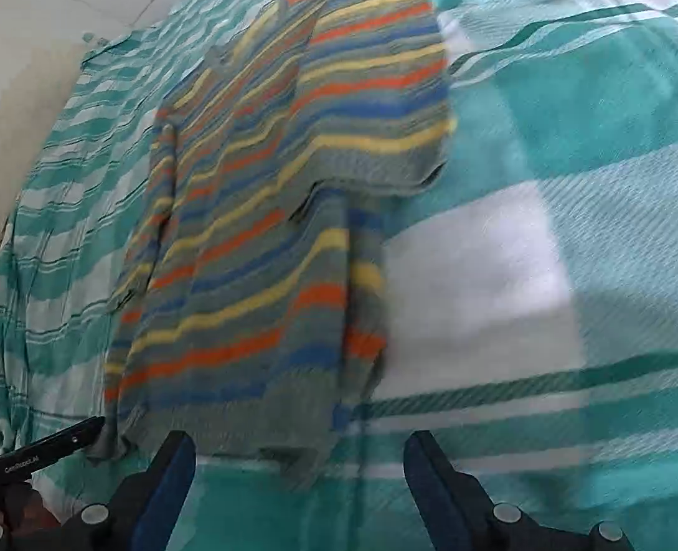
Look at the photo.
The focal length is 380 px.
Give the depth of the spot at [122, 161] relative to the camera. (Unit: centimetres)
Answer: Roughly 51.9 centimetres
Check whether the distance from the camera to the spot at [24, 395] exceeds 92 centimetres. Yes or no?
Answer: No
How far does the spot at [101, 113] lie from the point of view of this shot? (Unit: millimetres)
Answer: Roughly 894 millimetres
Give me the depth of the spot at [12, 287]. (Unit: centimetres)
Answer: Roughly 62.5 centimetres
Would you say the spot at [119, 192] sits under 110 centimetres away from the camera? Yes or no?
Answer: Yes
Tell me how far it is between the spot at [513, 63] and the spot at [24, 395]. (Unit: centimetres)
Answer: Roughly 84.4 centimetres
